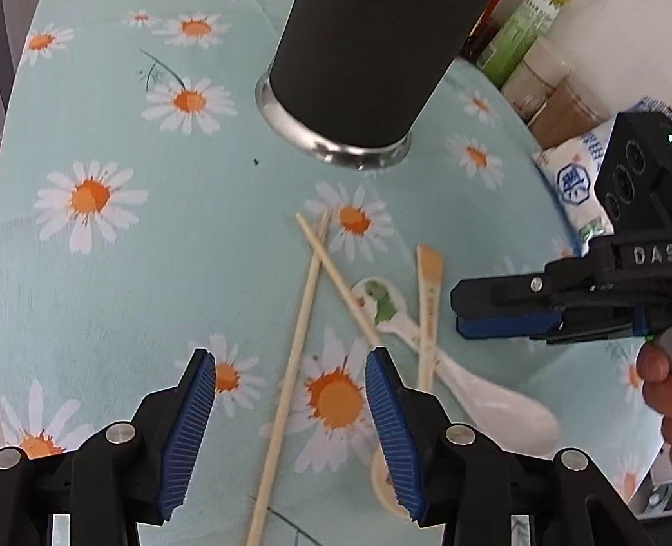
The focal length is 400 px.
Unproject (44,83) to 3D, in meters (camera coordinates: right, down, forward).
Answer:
(-0.199, -0.132, 0.198)

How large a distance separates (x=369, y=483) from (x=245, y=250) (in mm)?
129

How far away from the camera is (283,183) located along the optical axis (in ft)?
0.744

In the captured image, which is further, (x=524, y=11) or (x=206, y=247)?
(x=524, y=11)

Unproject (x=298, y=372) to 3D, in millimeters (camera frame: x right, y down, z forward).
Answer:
(-17, 46, 177)

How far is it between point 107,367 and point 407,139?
249 millimetres

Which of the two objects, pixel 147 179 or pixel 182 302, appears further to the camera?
pixel 147 179

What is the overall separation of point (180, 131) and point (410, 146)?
0.168m

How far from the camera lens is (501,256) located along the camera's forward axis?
0.882 feet

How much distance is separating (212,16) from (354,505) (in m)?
0.384

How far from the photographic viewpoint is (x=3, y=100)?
2.974 ft

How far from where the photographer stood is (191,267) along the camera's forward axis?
0.182m

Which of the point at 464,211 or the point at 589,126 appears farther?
the point at 589,126

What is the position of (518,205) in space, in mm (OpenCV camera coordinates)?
(155, -55, 309)

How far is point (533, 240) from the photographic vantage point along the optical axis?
0.294 m

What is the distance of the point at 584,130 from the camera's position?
1.064ft

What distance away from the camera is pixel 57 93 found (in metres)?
0.198

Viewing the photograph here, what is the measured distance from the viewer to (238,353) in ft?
0.563

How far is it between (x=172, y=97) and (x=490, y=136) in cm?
28.3

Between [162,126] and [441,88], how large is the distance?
27.4 cm

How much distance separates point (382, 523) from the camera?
15.7cm

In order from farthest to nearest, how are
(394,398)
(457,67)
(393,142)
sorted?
1. (457,67)
2. (393,142)
3. (394,398)

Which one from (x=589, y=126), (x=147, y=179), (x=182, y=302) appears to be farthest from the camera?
(x=589, y=126)
